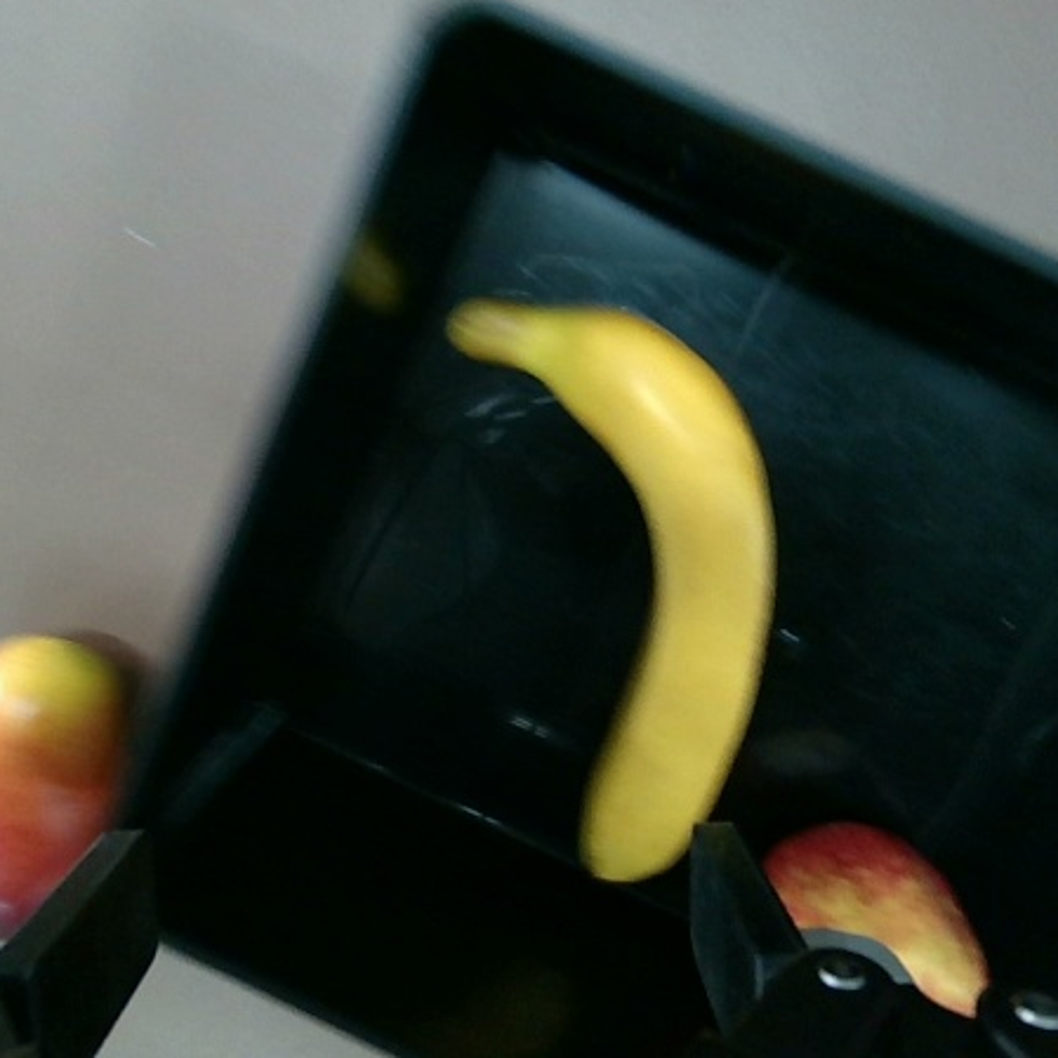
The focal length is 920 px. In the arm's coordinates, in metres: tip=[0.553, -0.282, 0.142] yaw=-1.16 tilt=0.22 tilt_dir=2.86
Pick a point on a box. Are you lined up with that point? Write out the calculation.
Box: pixel (993, 434)
Where the gripper would land: (517, 575)
Gap right in the picture ≈ 0.145 m
Gap up in the picture ≈ 0.049 m
Picture right, in the arm's axes = (cos(yaw), sin(yaw)) = (cos(-1.16), sin(-1.16)) = (0.399, -0.917)
Picture up, in the arm's axes = (-sin(yaw), cos(yaw)) = (0.917, 0.399)
Move = gap right · picture right + gap up · picture up = 0.145 · (0.399, -0.917) + 0.049 · (0.917, 0.399) = (0.103, -0.113) m
Target = tip + move = (0.553, -0.282) + (0.103, -0.113) = (0.656, -0.395) m
Length of the move = √(0.103² + (-0.113)²) = 0.153 m
Lined up (within 0.02 m)? 0.153 ≥ 0.02, so no
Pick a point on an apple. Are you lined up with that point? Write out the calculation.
Apple: pixel (842, 875)
Where the gripper would land: (517, 575)
Gap right in the picture ≈ 0.102 m
Gap up in the picture ≈ -0.079 m
Picture right, in the arm's axes = (cos(yaw), sin(yaw)) = (cos(-1.16), sin(-1.16)) = (0.399, -0.917)
Picture up, in the arm's axes = (-sin(yaw), cos(yaw)) = (0.917, 0.399)
Move = gap right · picture right + gap up · picture up = 0.102 · (0.399, -0.917) + (-0.079) · (0.917, 0.399) = (-0.032, -0.125) m
Target = tip + move = (0.553, -0.282) + (-0.032, -0.125) = (0.521, -0.407) m
Length of the move = √((-0.032)² + (-0.125)²) = 0.129 m
Lined up (within 0.02 m)? 0.129 ≥ 0.02, so no
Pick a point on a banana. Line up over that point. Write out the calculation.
Banana: pixel (653, 404)
Where the gripper would land: (517, 575)
Gap right in the picture ≈ 0.042 m
Gap up in the picture ≈ 0.064 m
Picture right, in the arm's axes = (cos(yaw), sin(yaw)) = (cos(-1.16), sin(-1.16)) = (0.399, -0.917)
Picture up, in the arm's axes = (-sin(yaw), cos(yaw)) = (0.917, 0.399)
Move = gap right · picture right + gap up · picture up = 0.042 · (0.399, -0.917) + 0.064 · (0.917, 0.399) = (0.075, -0.013) m
Target = tip + move = (0.553, -0.282) + (0.075, -0.013) = (0.628, -0.295) m
Length of the move = √(0.075² + (-0.013)²) = 0.076 m
Lined up before moving (within 0.02 m)? 0.076 ≥ 0.02, so no
